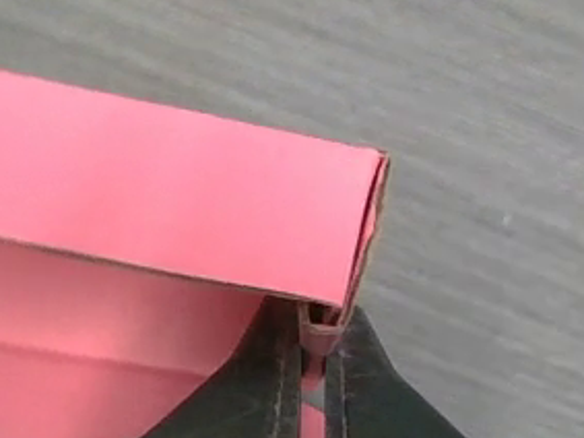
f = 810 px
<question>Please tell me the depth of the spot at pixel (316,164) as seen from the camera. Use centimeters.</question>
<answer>10.7 centimeters</answer>
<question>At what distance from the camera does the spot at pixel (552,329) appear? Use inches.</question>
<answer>7.6 inches</answer>
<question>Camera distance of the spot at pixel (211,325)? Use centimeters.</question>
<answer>17.5 centimeters</answer>
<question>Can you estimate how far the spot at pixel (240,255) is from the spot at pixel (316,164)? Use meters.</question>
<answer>0.016 meters</answer>
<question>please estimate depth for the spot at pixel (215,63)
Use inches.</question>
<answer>8.2 inches</answer>
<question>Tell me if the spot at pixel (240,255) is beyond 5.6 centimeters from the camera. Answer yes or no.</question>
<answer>Yes</answer>
